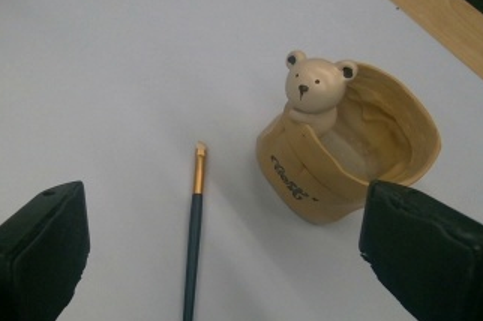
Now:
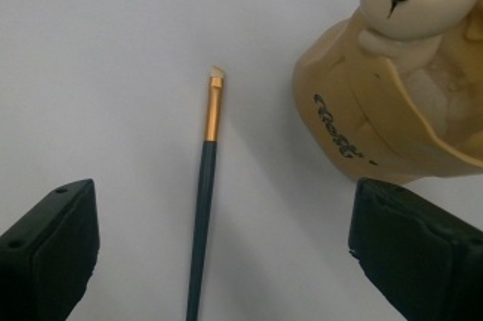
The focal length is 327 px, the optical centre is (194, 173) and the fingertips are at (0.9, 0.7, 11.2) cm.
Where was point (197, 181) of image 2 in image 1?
[188, 223]
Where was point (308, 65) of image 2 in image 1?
[264, 136]
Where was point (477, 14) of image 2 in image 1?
[364, 104]
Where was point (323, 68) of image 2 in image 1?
[273, 137]
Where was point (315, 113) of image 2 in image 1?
[272, 169]
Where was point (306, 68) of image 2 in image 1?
[263, 139]
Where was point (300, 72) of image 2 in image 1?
[260, 142]
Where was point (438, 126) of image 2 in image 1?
[353, 170]
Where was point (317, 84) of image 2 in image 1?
[271, 148]
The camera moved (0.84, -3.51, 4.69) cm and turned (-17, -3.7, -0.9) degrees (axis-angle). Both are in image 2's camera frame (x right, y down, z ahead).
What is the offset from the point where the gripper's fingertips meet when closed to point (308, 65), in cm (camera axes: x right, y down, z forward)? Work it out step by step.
Match in image 1: (264, 136)
Lens distortion: small
With the camera's turn undone = (264, 136) rotated by (17, 3.7, 0.9) degrees = (295, 31)
Parallax in y = 31 - 65 = -34 px
Pixels from centre = 31 - 173 = -142 px
Depth = (focal length · move down - pixels from centre · move ahead) / parallax = (327 · (-3.51) - (-142) · 4.69) / (-34) = (-1147.77 - (-665.98)) / (-34) = -481.79 / (-34) = 14.2 cm
Right of the camera = (x - centre x) · depth / focal length = (308 - 194) · 14.2 / 327 = 5.0 cm
Down from the camera = (y - centre y) · depth / focal length = (65 - 173) · 14.2 / 327 = -4.7 cm
From the fingertips = (right, down, depth) - fingertips = (5.0, -4.7, 14.2) - (0.9, 0.7, 11.2) = (4.1, -5.4, 3.0) cm
Would closing now pinch that exact spot? no
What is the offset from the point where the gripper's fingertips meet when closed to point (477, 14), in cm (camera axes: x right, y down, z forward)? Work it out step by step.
Match in image 1: (364, 104)
Lens distortion: small
With the camera's turn undone = (364, 104) rotated by (17, 3.7, 0.9) degrees = (417, -10)
Parallax in x = 417 - 477 = -60 px
Pixels from centre = 417 - 194 = 223 px
Depth = (focal length · move right - pixels from centre · move ahead) / parallax = (327 · 0.84 - 223 · 4.69) / (-60) = (274.68 - 1045.87) / (-60) = -771.19 / (-60) = 12.9 cm
Right of the camera = (x - centre x) · depth / focal length = (477 - 194) · 12.9 / 327 = 11.2 cm
Down from the camera = (y - centre y) · depth / focal length = (14 - 173) · 12.9 / 327 = -6.3 cm
From the fingertips = (right, down, depth) - fingertips = (11.2, -6.3, 12.9) - (0.9, 0.7, 11.2) = (10.3, -7.0, 1.7) cm
Would closing now pinch that exact spot? no
